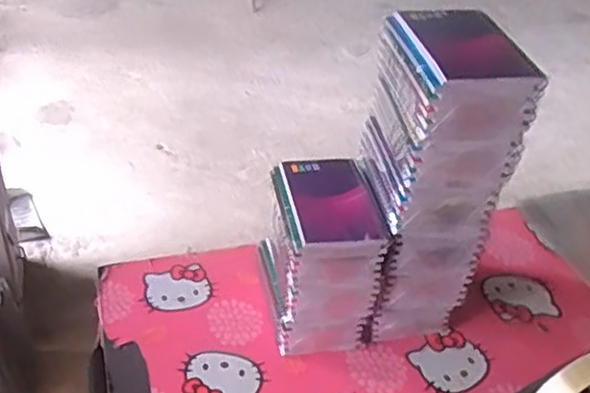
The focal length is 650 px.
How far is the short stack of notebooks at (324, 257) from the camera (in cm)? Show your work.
Endpoints: (324, 159), (324, 351)
Real span ≈ 20.5 cm
Span in the image = 351 − 159 = 192 px
Depth = focal length × real span / span in the image = 650 × 20.5 / 192 = 69.4 cm
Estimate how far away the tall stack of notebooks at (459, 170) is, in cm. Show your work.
Endpoints: (472, 8), (409, 336)
Real span ≈ 33.2 cm
Span in the image = √((472 − 409)² + (336 − 8)²) = 334 px
Depth = focal length × real span / span in the image = 650 × 33.2 / 334 = 64.6 cm
